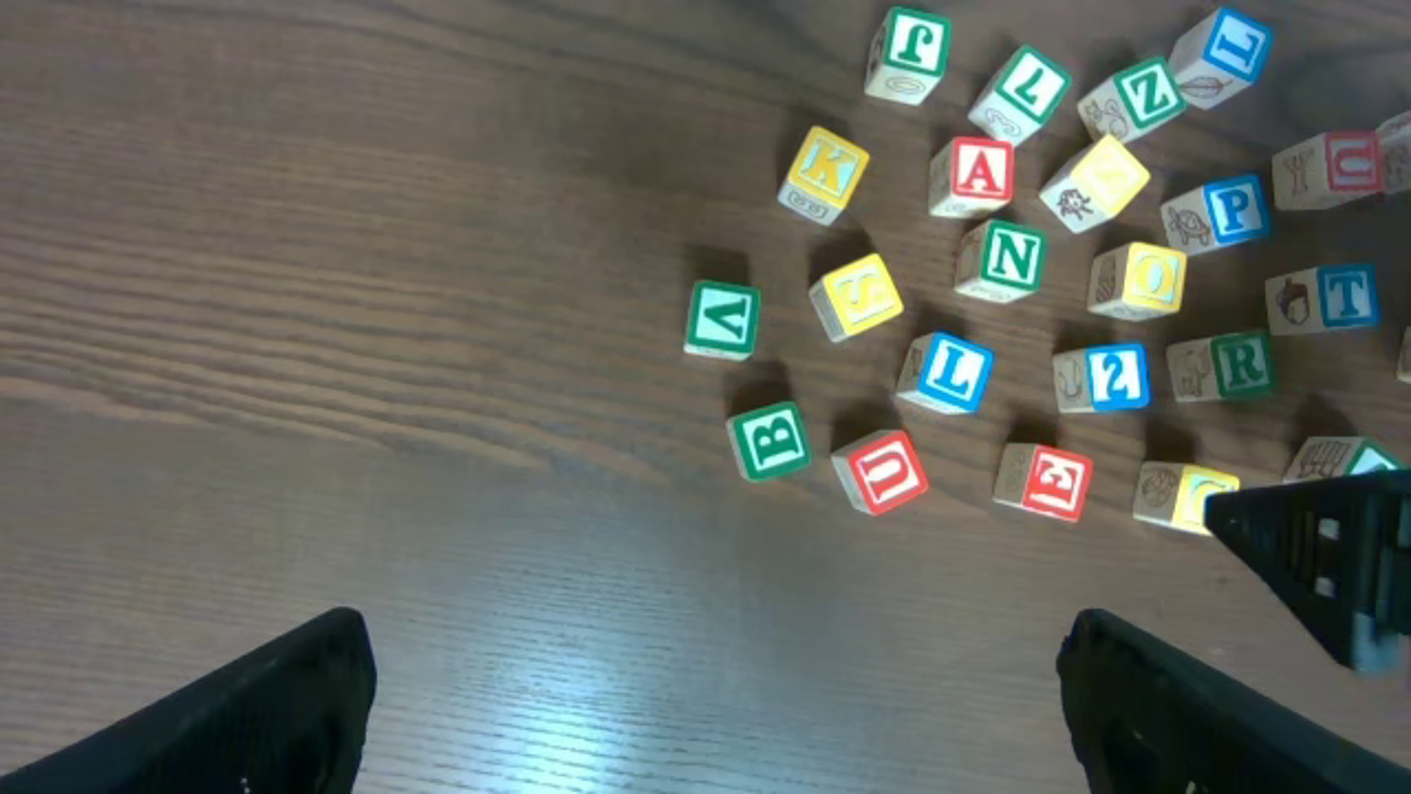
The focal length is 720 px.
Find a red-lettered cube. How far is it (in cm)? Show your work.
Pixel: (878, 464)
Opposite edges: (865, 437), (896, 505)
Apparent span = √((896 − 865)² + (505 − 437)²) = 75 px
Physical span ≈ 3.4 cm
Depth = focal length × physical span ÷ apparent span = 720 × 3.4 ÷ 75 = 32.6 cm
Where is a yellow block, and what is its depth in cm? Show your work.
Pixel: (830, 164)
Opposite edges: (798, 153), (856, 182)
Apparent span = √((856 − 798)² + (182 − 153)²) = 65 px
Physical span ≈ 2.9 cm
Depth = focal length × physical span ÷ apparent span = 720 × 2.9 ÷ 65 = 32.1 cm
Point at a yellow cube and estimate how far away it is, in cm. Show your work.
Pixel: (854, 296)
Opposite edges: (820, 314), (890, 281)
Apparent span = √((890 − 820)² + (314 − 281)²) = 77 px
Physical span ≈ 3.5 cm
Depth = focal length × physical span ÷ apparent span = 720 × 3.5 ÷ 77 = 32.7 cm
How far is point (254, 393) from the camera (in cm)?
33.3
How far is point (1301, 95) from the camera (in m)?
0.383
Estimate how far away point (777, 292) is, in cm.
35.5
